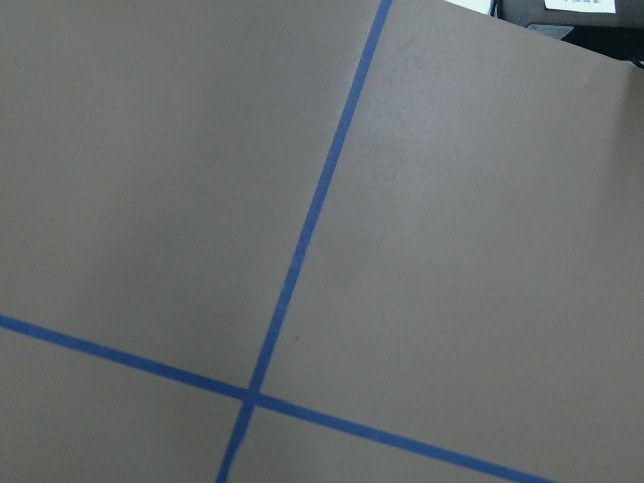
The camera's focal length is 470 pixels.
the spot at pixel column 242, row 372 depth estimate: 38 cm
viewer distance to the spot at pixel column 617, row 226: 43 cm
estimated depth of the spot at pixel column 40, row 413: 37 cm
the spot at pixel column 242, row 349 z distance from camera: 39 cm
the spot at pixel column 505, row 444 distance from lens: 39 cm
depth of the spot at pixel column 28, row 64: 40 cm
the spot at pixel column 242, row 372 / the spot at pixel column 617, row 226 distance: 36 cm
